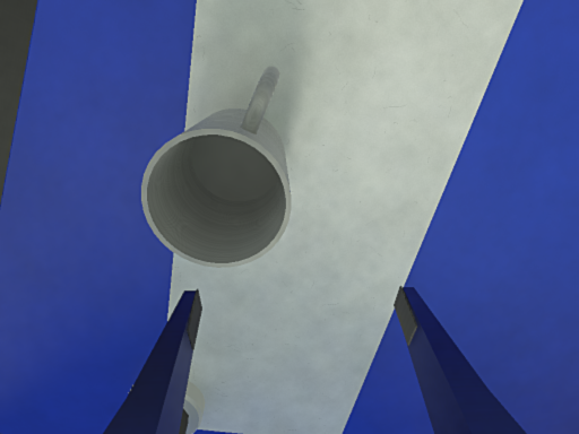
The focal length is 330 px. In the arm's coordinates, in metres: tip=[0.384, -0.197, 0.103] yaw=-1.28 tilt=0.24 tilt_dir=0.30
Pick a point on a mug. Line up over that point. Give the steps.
Mug: at (222, 185)
Where the gripper would land: (285, 175)
Offset right in the image ≈ -0.055 m
Offset up in the image ≈ -0.007 m
Image right, in the arm's axes = (cos(yaw), sin(yaw)) = (cos(-1.28), sin(-1.28)) = (0.287, -0.958)
Image up, in the arm's axes = (-sin(yaw), cos(yaw)) = (0.958, 0.287)
Move = offset right × image right + offset up × image up = -0.055 × (0.287, -0.958) + (-0.007) × (0.958, 0.287) = (-0.022, 0.051) m
New position = tip + move = (0.384, -0.197) + (-0.022, 0.051) = (0.362, -0.146) m
Distance to move = √((-0.022)² + 0.051²) = 0.056 m
Lined up already (within 0.02 m)? 0.056 ≥ 0.02, so no
